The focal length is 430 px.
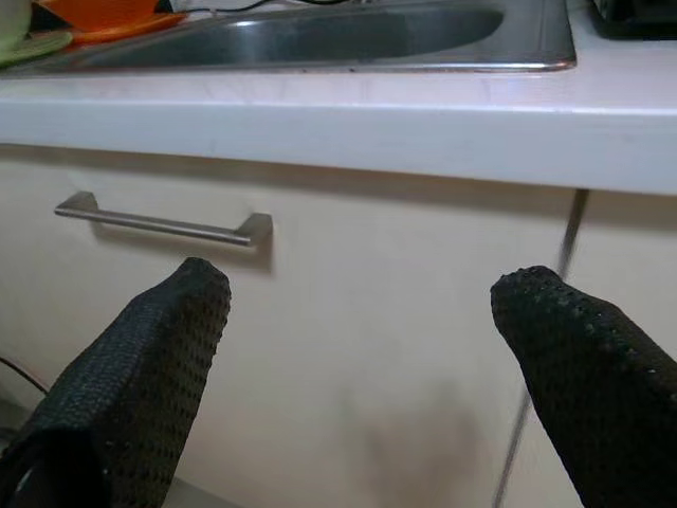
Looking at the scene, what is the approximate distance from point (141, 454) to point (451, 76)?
0.765 ft

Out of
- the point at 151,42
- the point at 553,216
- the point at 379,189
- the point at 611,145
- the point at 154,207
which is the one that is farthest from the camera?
the point at 151,42

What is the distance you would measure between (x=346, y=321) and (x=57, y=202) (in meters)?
0.28

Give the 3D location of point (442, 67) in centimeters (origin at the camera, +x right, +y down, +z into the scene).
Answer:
(6.0, -10.6, 24.5)

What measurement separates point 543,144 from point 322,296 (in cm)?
18.8

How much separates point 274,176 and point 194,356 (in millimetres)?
200

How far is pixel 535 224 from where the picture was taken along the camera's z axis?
0.22 metres

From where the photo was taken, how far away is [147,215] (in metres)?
0.34

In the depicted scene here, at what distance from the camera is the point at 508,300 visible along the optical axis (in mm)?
97

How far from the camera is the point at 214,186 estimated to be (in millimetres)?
294

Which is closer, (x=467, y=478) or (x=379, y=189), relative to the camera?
(x=379, y=189)

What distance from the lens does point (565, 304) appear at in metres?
0.08

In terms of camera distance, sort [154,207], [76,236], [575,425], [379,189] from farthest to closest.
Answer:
1. [76,236]
2. [154,207]
3. [379,189]
4. [575,425]

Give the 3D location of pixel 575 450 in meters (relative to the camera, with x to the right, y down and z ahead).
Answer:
(0.042, 0.035, 0.075)

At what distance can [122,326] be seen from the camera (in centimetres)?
7.0

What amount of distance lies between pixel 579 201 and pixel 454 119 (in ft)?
0.25

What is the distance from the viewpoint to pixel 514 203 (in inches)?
8.69

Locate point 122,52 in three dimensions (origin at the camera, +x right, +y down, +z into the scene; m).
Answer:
(-0.292, -0.266, 0.570)

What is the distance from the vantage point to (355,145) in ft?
0.72

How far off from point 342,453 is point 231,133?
37.7cm

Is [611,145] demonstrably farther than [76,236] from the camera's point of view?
No

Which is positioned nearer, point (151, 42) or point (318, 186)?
point (318, 186)

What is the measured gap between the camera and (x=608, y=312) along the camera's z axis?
0.07m
